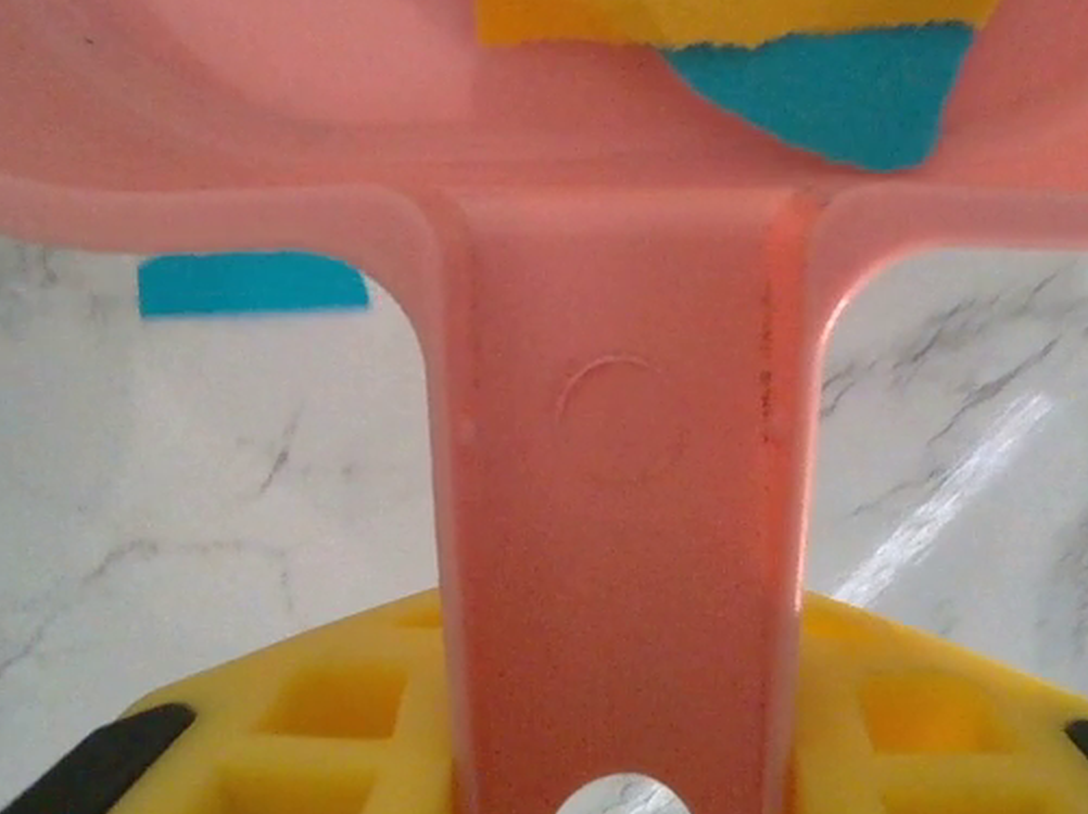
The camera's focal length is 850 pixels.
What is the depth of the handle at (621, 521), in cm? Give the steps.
Actual size ≈ 4.3 cm
Endpoints: (621, 194), (621, 771)
Size in pixels = 771 - 194 = 577 px
Distance from the camera = focal length * actual size / size in pixels = 850 * 4.3 / 577 = 6.3 cm
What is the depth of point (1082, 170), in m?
0.07
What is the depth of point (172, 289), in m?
0.20
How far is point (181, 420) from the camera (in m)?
0.20
